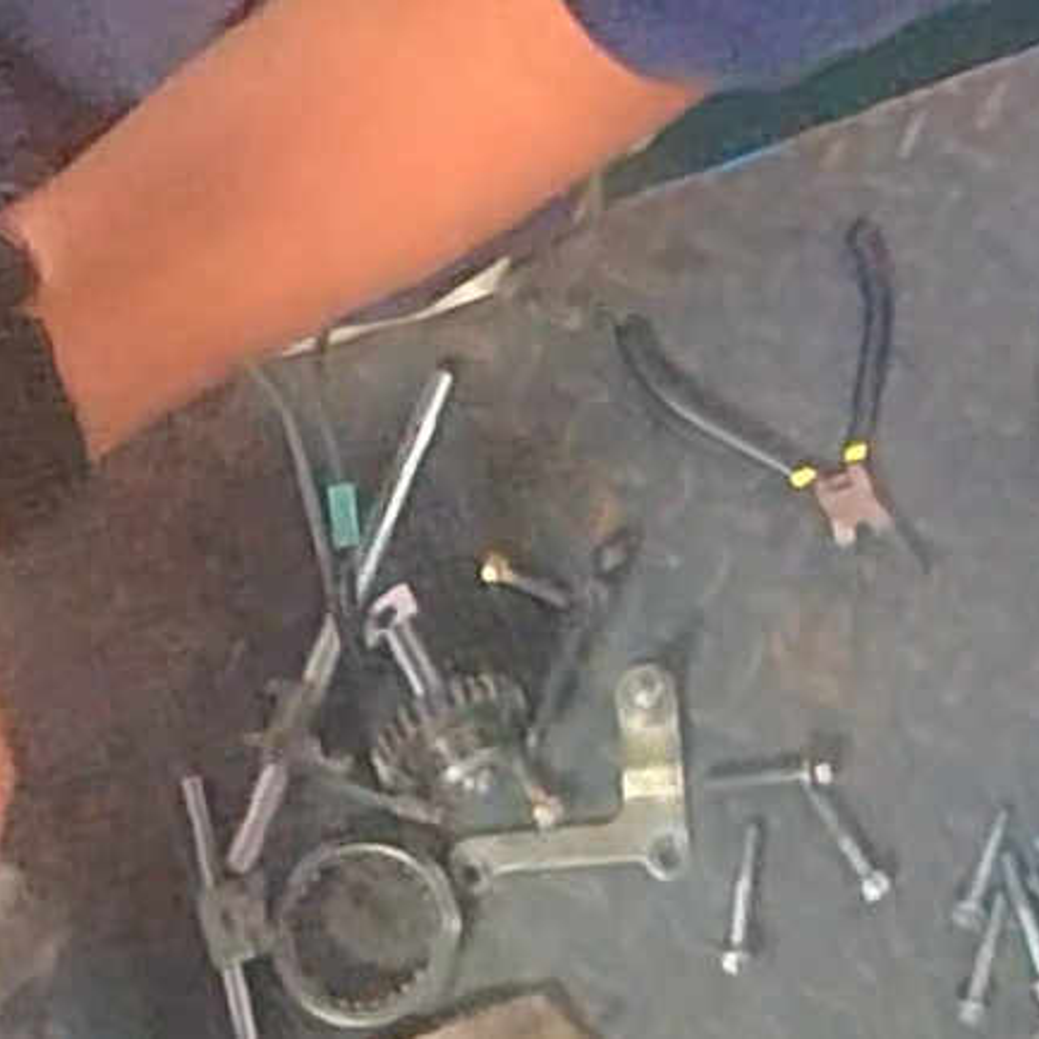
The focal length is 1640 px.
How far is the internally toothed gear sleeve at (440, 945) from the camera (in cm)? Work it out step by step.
Edges: (272, 935), (464, 934)
Physical size ≈ 7.6 cm
Size in pixels = √((464 - 272)² + (935 - 934)²) = 192 px
Depth = focal length × physical size / size in pixels = 1640 × 7.6 / 192 = 64.9 cm
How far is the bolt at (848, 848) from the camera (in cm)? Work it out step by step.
Edges: (817, 780), (883, 899)
Physical size ≈ 5.5 cm
Size in pixels = √((883 - 817)² + (899 - 780)²) = 136 px
Depth = focal length × physical size / size in pixels = 1640 × 5.5 / 136 = 66.3 cm
